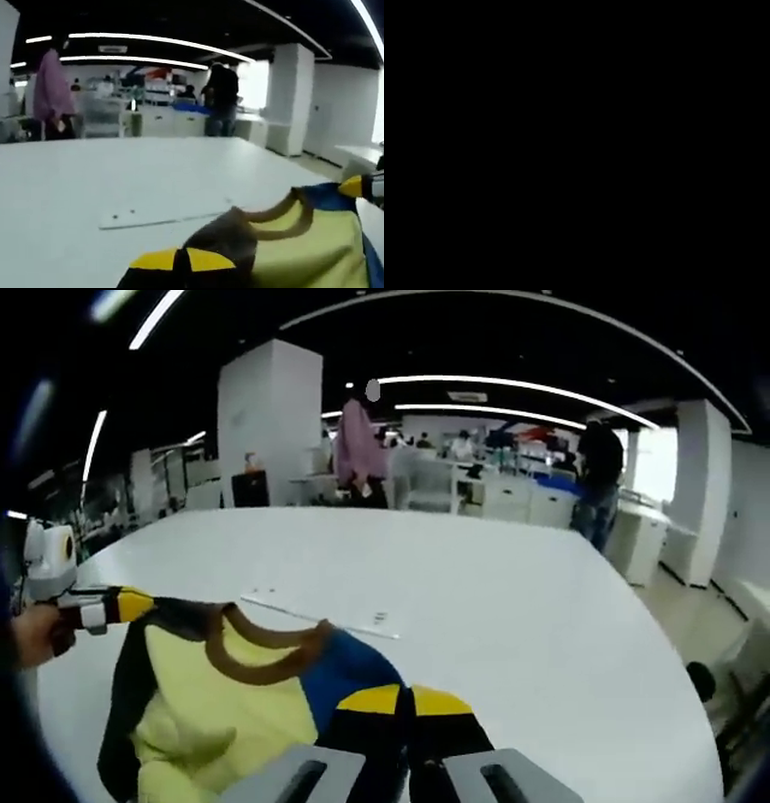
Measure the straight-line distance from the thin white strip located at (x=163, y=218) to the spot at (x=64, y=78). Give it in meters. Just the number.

1.57

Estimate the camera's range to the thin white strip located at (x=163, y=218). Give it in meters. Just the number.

0.31

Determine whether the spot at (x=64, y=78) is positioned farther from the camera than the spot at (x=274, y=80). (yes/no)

No

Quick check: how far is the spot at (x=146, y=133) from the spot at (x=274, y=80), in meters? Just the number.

3.40

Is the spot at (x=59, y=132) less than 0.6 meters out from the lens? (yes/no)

No

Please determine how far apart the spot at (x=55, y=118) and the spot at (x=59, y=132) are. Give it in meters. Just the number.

0.12

